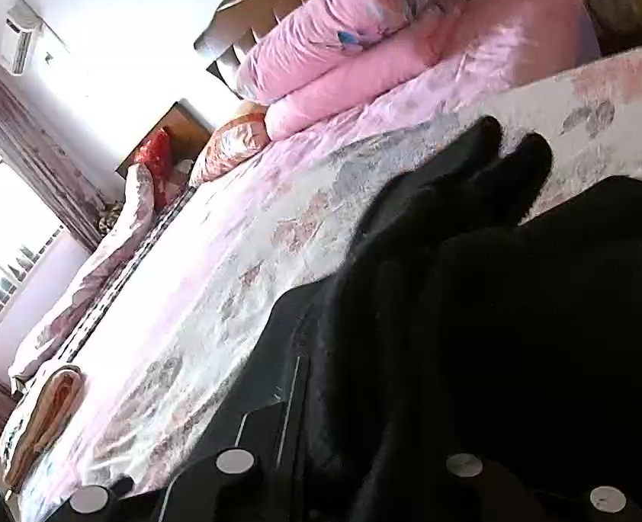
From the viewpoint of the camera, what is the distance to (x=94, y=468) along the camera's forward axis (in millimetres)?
562

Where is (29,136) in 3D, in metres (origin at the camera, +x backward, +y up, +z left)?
(-3.653, 1.146, 2.718)

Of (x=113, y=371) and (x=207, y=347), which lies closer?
(x=207, y=347)

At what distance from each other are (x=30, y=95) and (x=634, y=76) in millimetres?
4589

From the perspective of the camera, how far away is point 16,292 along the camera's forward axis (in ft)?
11.832

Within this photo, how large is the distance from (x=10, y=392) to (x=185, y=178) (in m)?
2.666

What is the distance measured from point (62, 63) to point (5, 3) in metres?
0.812

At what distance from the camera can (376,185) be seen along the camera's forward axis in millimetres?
562

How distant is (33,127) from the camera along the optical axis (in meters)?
3.688

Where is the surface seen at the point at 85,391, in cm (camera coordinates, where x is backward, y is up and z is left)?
(-124.7, -38.9, 71.0)

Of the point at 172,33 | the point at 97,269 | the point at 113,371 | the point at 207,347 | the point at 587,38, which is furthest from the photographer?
the point at 97,269

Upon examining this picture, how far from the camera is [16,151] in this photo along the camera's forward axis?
3.554 meters

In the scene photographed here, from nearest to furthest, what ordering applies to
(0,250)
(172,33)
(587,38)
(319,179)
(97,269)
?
(319,179), (587,38), (172,33), (97,269), (0,250)

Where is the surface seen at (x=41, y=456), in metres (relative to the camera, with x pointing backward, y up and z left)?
(-1.112, -0.569, 0.822)

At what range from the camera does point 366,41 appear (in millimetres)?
1129

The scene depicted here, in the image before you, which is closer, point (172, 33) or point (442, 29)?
point (442, 29)

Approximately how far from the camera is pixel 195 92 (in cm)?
264.1

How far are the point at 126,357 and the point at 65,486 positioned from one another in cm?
39.5

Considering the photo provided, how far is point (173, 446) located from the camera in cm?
46.1

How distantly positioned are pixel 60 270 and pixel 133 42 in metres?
2.301

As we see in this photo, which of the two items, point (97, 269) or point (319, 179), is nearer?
point (319, 179)

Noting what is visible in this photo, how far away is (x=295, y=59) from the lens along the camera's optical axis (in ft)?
4.149

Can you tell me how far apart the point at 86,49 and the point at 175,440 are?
10.510 feet
